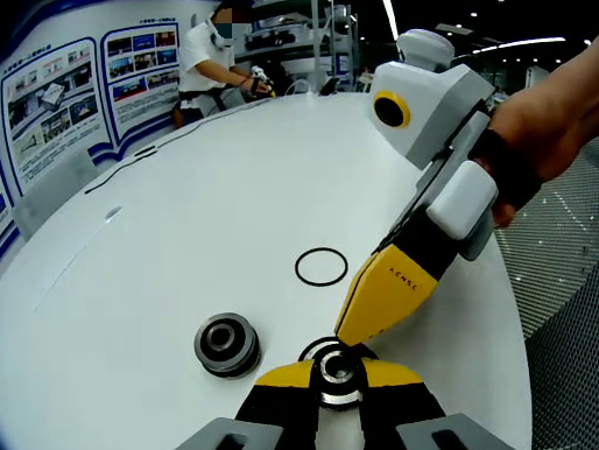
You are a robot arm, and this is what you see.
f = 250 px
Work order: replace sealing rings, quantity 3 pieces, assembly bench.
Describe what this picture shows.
A wide-angle view of a white table where yellow-tipped grippers are working around small round metal parts, with another person and display boards in the background.
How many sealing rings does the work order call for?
3 pieces
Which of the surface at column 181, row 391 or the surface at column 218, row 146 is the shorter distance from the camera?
The surface at column 181, row 391 is in front.
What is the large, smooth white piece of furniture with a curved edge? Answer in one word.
Table
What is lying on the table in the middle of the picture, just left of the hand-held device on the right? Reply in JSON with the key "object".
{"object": "thin black ring"}
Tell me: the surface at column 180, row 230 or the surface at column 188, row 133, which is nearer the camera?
I'd say the surface at column 180, row 230.
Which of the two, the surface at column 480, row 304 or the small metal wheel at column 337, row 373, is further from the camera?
It would be the surface at column 480, row 304.
